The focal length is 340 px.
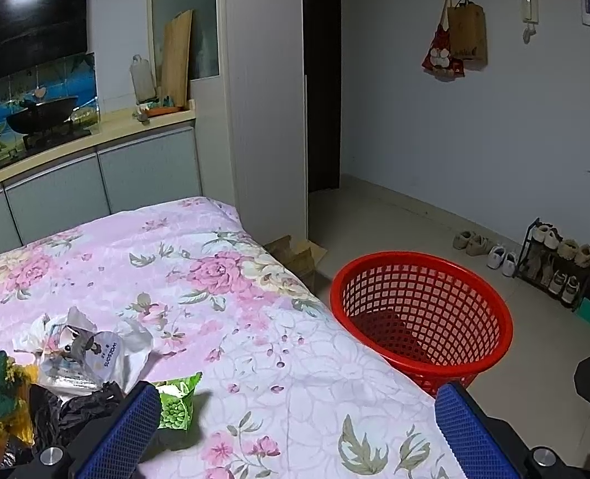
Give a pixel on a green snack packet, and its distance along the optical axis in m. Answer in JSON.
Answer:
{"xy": [176, 405], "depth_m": 0.189}

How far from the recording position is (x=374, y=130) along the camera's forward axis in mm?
2311

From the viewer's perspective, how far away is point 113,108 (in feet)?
4.738

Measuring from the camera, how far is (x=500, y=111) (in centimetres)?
154.8

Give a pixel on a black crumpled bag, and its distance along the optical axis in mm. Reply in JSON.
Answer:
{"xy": [76, 411], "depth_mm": 144}

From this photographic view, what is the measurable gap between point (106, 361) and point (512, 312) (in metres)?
1.571

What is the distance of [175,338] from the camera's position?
0.278 metres

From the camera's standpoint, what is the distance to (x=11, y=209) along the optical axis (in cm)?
86.5

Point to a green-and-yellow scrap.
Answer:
[3,394]

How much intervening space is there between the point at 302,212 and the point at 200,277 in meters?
1.034

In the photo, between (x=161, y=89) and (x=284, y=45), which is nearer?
(x=284, y=45)

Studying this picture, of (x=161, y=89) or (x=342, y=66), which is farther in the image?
(x=342, y=66)

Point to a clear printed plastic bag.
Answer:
[87,353]

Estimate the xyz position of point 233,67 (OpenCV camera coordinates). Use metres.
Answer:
(-0.188, -0.546, 0.964)

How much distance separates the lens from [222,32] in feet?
2.954

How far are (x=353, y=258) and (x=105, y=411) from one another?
1619mm

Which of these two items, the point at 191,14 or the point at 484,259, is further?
the point at 484,259

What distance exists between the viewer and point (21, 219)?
901 millimetres

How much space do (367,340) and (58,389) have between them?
267 millimetres

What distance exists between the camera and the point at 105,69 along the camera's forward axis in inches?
52.80

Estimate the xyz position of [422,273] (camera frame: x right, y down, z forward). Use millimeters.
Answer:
(169, 41, 430)
